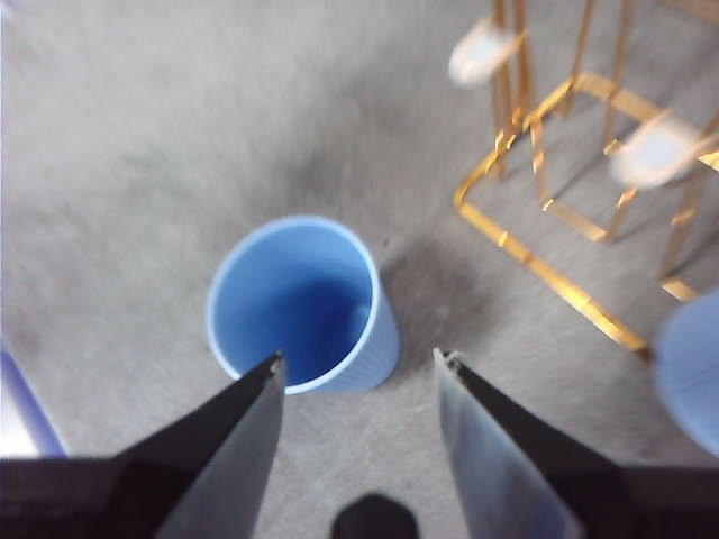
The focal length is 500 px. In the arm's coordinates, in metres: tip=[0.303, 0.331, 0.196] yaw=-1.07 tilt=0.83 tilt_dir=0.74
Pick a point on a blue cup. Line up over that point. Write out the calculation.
Blue cup: at (298, 292)
Where the gripper would land: (441, 438)
Error right in the picture ≈ -0.074 m
Error up in the picture ≈ 0.077 m
Picture right, in the arm's axes = (cos(yaw), sin(yaw)) = (cos(-1.07), sin(-1.07)) = (0.480, -0.877)
Picture up, in the arm's axes = (-sin(yaw), cos(yaw)) = (0.877, 0.480)
Move = error right × picture right + error up × picture up = -0.074 × (0.480, -0.877) + 0.077 × (0.877, 0.480) = (0.032, 0.102) m
New position = tip + move = (0.303, 0.331) + (0.032, 0.102) = (0.335, 0.433) m
Length of the move = √(0.032² + 0.102²) = 0.107 m
Lined up to begin with (within 0.02 m)? 0.107 ≥ 0.02, so no
